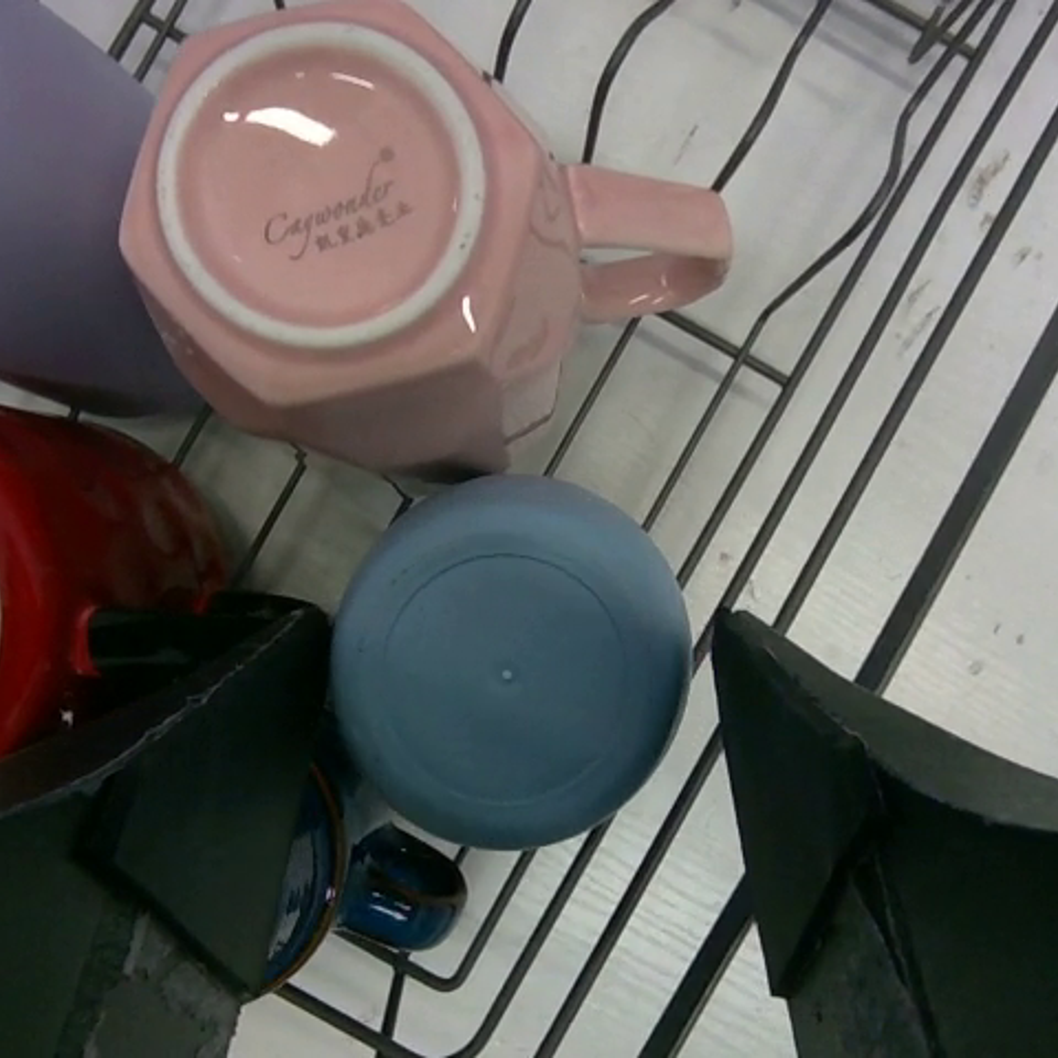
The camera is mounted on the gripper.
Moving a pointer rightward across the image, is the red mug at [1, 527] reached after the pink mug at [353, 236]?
no
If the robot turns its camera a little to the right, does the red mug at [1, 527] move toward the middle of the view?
no
